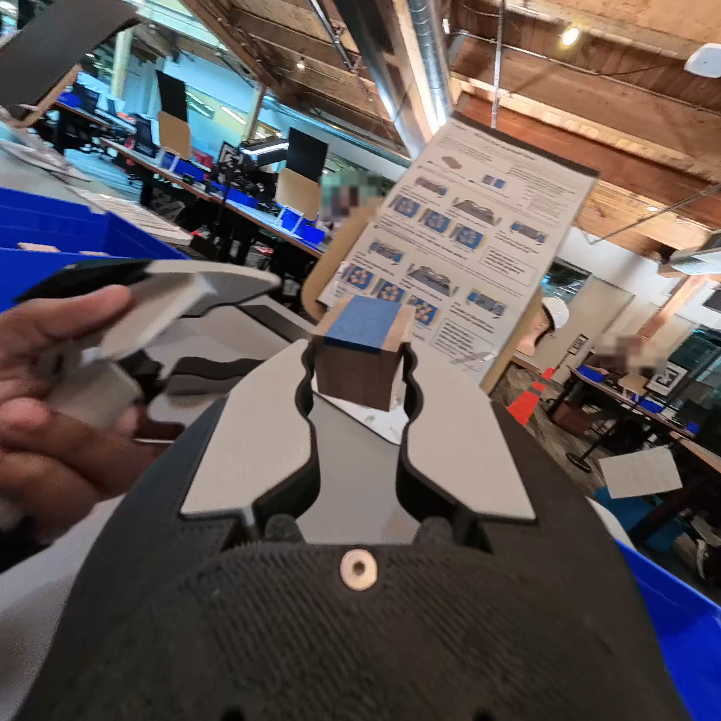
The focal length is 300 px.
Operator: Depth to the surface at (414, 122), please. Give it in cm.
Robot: 451.5
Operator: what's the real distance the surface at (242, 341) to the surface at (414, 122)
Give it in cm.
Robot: 538.3
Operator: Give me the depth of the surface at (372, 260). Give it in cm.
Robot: 49.0
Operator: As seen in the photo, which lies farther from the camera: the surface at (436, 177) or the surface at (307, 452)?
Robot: surface at (436, 177)
